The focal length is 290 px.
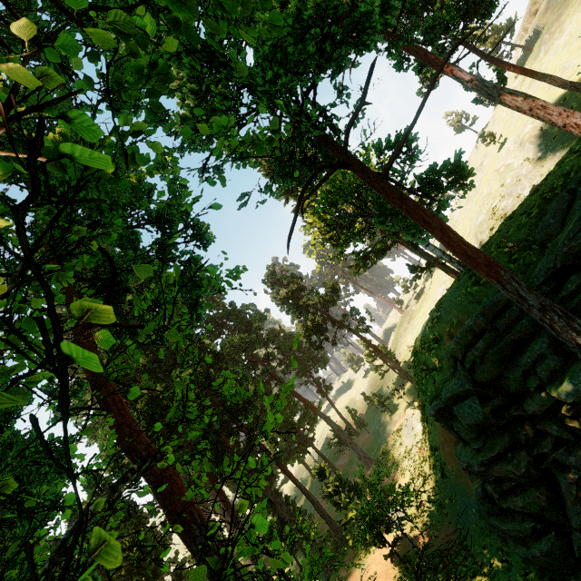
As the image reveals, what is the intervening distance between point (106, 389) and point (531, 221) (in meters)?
17.3

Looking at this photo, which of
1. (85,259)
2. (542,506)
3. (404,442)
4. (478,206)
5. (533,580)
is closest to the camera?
(85,259)

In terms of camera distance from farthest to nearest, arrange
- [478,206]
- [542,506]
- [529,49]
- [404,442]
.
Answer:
[529,49] > [478,206] > [404,442] > [542,506]

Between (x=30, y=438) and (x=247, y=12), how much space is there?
22.0 meters

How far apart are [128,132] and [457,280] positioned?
16167 millimetres

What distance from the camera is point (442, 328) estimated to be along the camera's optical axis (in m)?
15.2

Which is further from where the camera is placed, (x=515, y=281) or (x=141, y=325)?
(x=141, y=325)

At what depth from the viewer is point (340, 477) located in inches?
938

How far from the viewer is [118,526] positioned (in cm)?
3262

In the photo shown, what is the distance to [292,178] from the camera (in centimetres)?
1441

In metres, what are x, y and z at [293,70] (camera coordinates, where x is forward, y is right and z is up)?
(9.14, 0.10, 6.93)

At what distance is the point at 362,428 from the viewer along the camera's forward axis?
50188 mm

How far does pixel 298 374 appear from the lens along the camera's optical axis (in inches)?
2044

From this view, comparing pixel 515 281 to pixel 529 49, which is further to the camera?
pixel 529 49

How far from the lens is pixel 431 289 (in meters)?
51.5

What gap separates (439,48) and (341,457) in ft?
177

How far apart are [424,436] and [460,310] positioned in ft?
34.1

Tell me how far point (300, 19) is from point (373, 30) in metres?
3.24

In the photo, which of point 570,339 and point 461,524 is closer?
point 570,339

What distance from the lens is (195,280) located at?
43.0 ft

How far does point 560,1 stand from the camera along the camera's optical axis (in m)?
42.8

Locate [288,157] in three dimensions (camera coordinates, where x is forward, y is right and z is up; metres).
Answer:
(14.66, -0.11, 6.71)

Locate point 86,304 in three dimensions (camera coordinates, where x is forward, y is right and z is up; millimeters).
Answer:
(1258, -882, -61)
